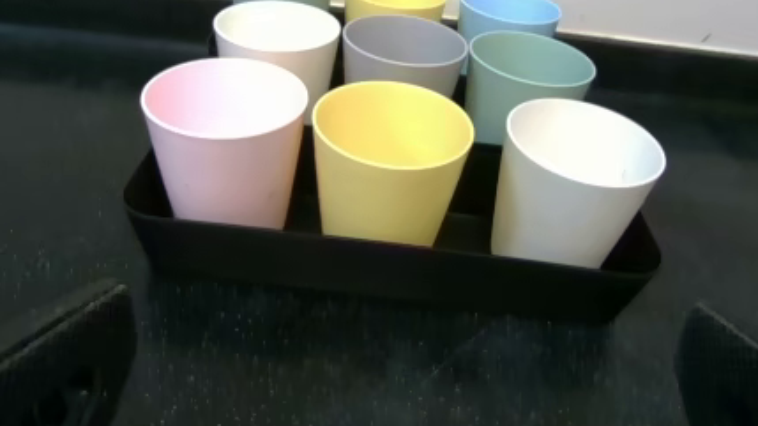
### Which way should the pink cup slide to reach the nearer side edge of the photo, right or left?
left

### Would the test x > width / 2 evaluate to true for the pink cup?
no

